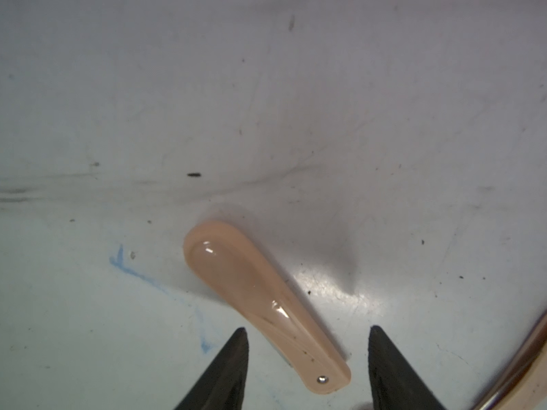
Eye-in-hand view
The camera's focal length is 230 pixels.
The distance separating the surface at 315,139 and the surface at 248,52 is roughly 34 mm.
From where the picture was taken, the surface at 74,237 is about 98 mm away.
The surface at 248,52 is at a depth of 75 mm.
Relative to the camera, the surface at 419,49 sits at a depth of 72 mm.
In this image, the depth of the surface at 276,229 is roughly 95 mm.
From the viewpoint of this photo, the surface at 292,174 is 87 mm away.
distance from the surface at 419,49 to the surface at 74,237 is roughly 142 mm
